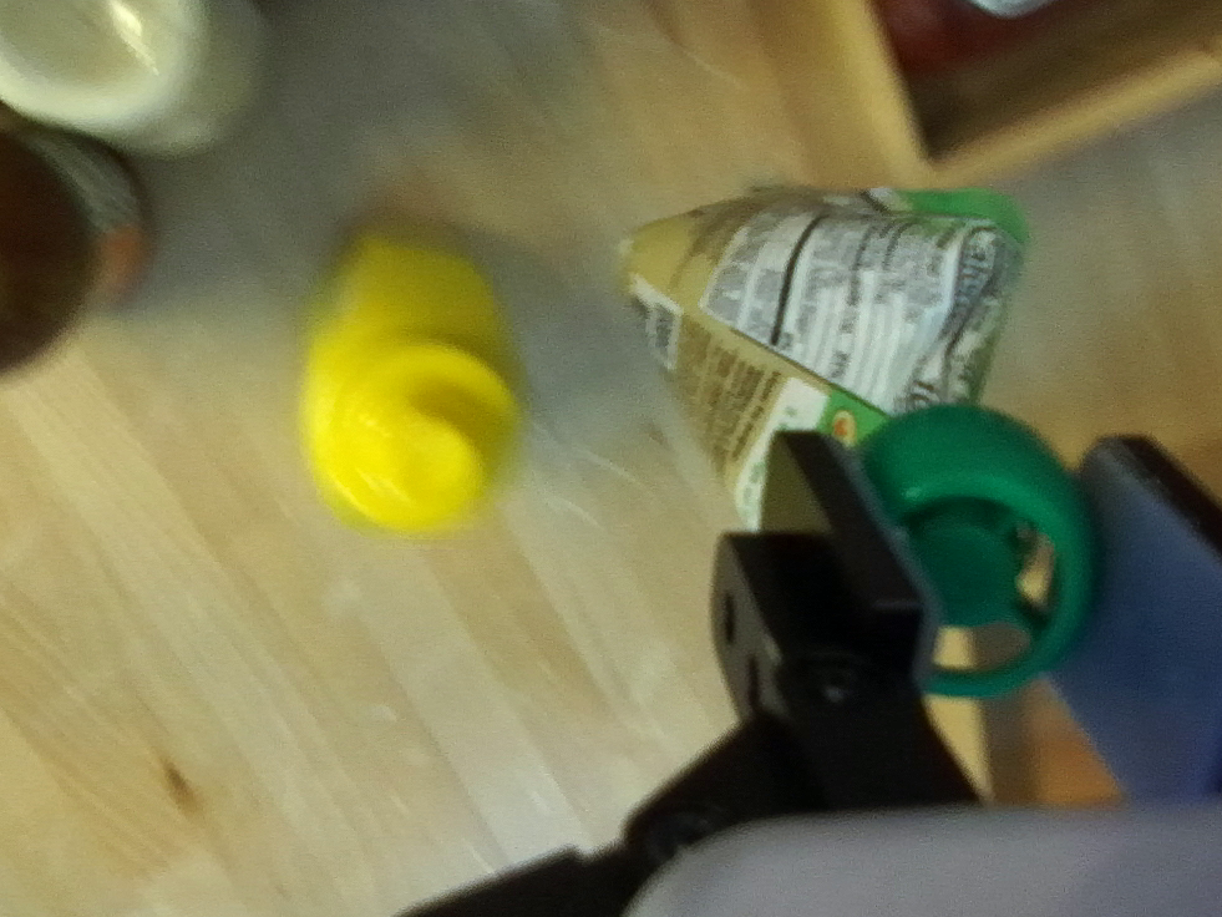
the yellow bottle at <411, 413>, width ~4.7 cm.
